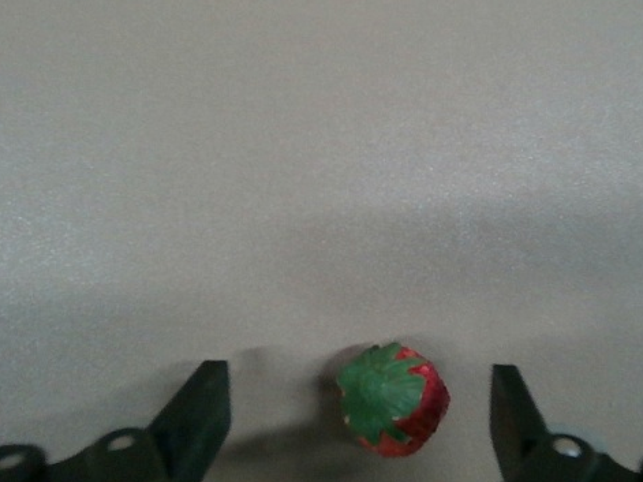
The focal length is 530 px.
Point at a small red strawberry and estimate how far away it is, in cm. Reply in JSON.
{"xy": [393, 392], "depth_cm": 14.4}
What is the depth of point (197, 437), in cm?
12.9
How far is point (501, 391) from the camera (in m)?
0.14
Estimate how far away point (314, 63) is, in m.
0.18
